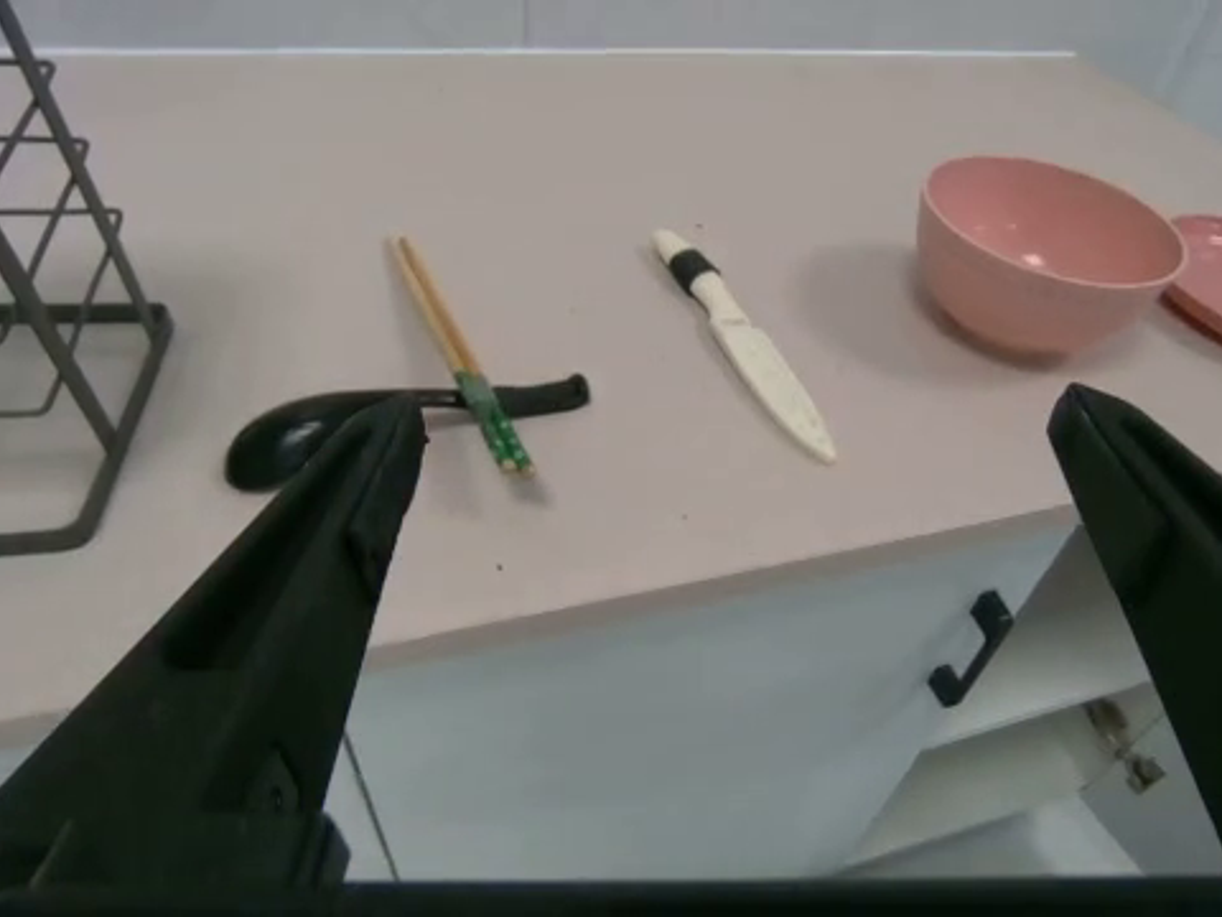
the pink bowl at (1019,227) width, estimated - 12.5 centimeters.
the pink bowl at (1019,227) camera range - 53.3 centimeters.
